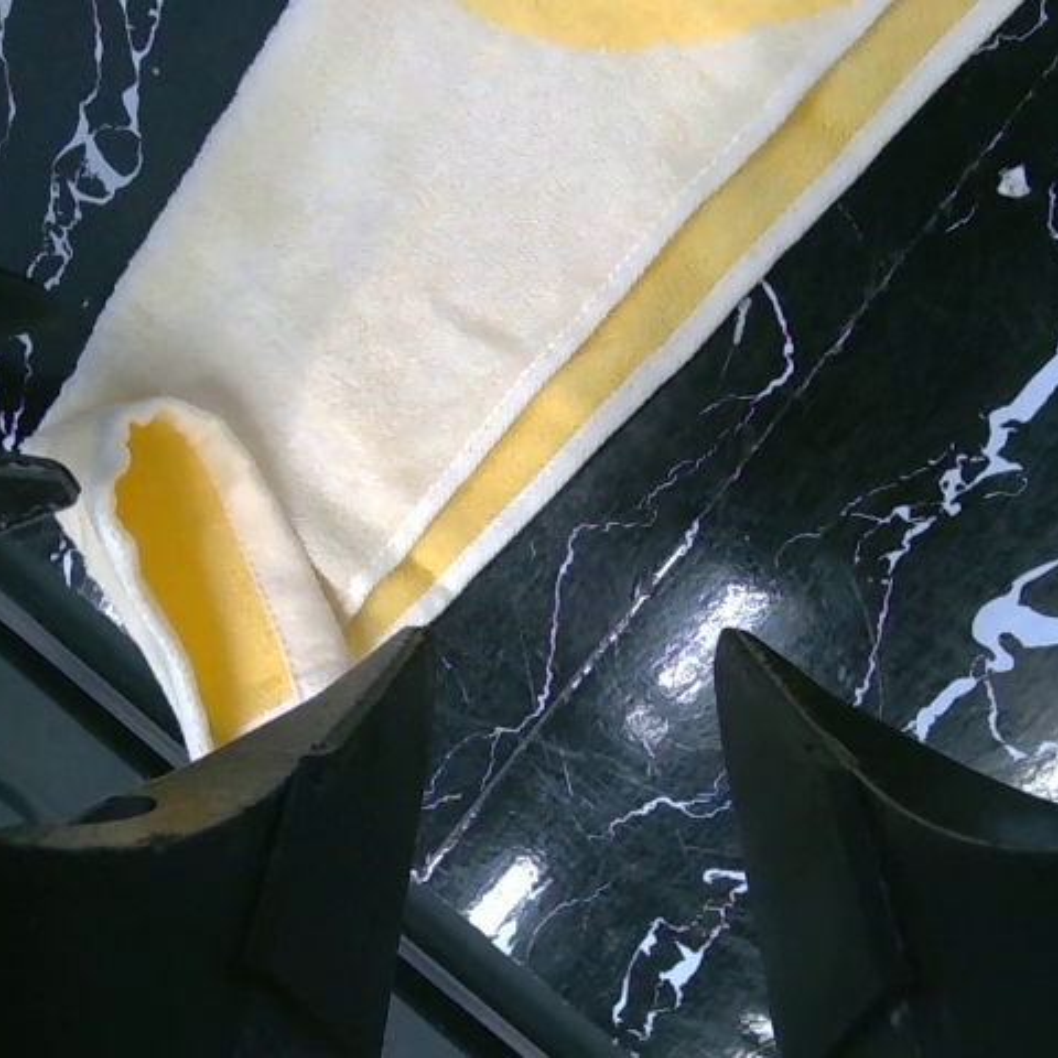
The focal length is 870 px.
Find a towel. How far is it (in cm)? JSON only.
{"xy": [463, 221], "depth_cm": 21.8}
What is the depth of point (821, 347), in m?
0.206
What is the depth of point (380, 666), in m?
0.125
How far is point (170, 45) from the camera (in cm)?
23.8
